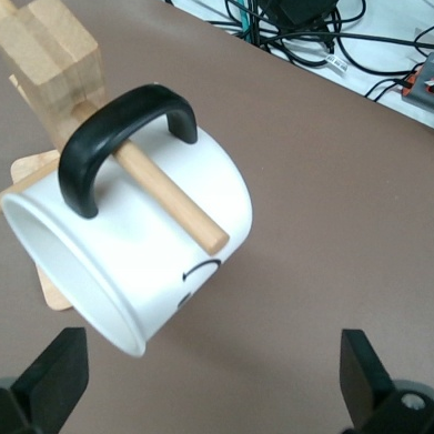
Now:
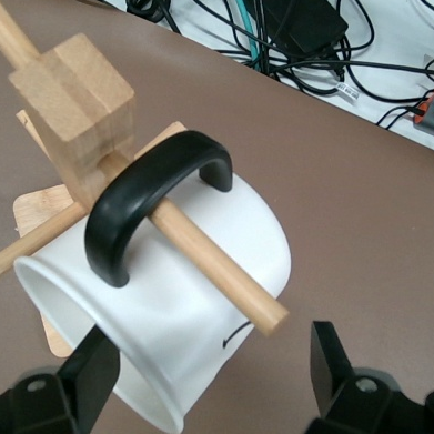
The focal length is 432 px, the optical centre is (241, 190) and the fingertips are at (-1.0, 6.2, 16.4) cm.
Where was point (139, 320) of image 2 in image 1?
[107, 250]
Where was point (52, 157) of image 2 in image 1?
[33, 105]
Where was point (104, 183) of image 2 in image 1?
[76, 127]
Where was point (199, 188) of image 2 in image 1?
[168, 140]
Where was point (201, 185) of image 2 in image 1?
[170, 138]
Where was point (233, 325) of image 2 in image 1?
[194, 260]
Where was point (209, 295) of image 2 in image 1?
[171, 232]
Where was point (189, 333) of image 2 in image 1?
[152, 265]
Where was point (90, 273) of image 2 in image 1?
[64, 206]
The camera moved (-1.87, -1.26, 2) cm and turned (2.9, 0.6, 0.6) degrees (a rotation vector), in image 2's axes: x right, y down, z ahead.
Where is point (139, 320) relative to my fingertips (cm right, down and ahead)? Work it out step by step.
In image 1: (107, 250)
Lens distortion: small
With the camera's turn undone = (107, 250) rotated by (-2.9, -0.6, -0.6) degrees = (102, 274)
Shift in y = 274 - 320 = -46 px
Pixels from centre = 274 - 190 = 84 px
Depth = (focal length · move down - pixels from centre · move ahead) / shift = (432 · (-1.26) - 84 · 2) / (-46) = (-544.32 - 168) / (-46) = -712.32 / (-46) = 15.5 cm
Right of the camera = (x - centre x) · depth / focal length = (139 - 241) · 15.5 / 432 = -3.7 cm
Down from the camera = (y - centre y) · depth / focal length = (320 - 190) · 15.5 / 432 = 4.7 cm
From the fingertips = (right, down, depth) - fingertips = (-3.7, 4.7, 15.5) - (-1.0, 6.2, 16.4) = (-2.7, -1.5, -0.9) cm
Would the fingertips close on that exact spot? maybe
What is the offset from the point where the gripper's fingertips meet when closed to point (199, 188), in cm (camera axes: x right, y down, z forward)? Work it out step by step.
In image 1: (168, 140)
Lens distortion: small
With the camera's turn undone = (168, 140) rotated by (-2.9, -0.6, -0.6) degrees = (163, 163)
Shift in x = 163 - 199 = -36 px
Pixels from centre = 163 - 241 = -78 px
Depth = (focal length · move right - pixels from centre · move ahead) / shift = (432 · (-1.87) - (-78) · 2) / (-36) = (-807.84 - (-156)) / (-36) = -651.84 / (-36) = 18.1 cm
Right of the camera = (x - centre x) · depth / focal length = (199 - 241) · 18.1 / 432 = -1.8 cm
Down from the camera = (y - centre y) · depth / focal length = (188 - 190) · 18.1 / 432 = -0.1 cm
From the fingertips = (right, down, depth) - fingertips = (-1.8, -0.1, 18.1) - (-1.0, 6.2, 16.4) = (-0.8, -6.3, 1.7) cm
Would the fingertips close on that exact spot? no
